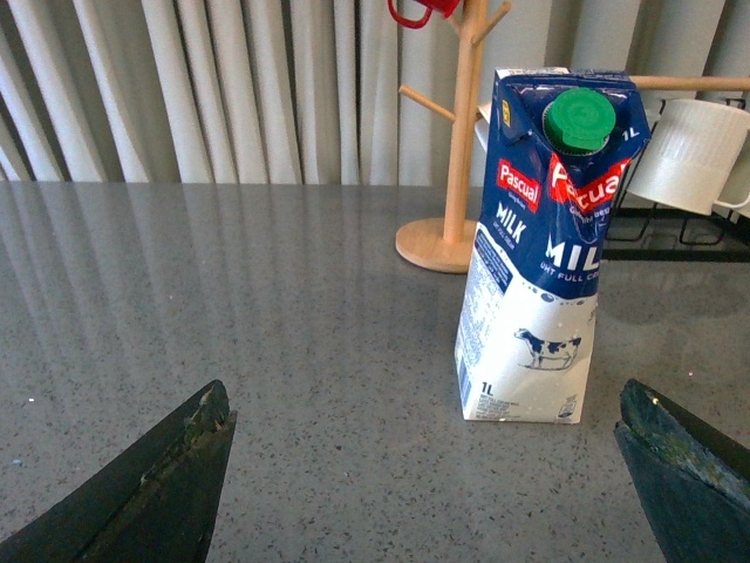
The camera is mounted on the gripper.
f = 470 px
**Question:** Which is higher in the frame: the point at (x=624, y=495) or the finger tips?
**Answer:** the finger tips

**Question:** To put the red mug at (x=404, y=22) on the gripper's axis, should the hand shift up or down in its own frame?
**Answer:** up

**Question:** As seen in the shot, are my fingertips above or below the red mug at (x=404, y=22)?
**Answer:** below

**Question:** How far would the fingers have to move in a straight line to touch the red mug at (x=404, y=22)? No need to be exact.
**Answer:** 42 centimeters

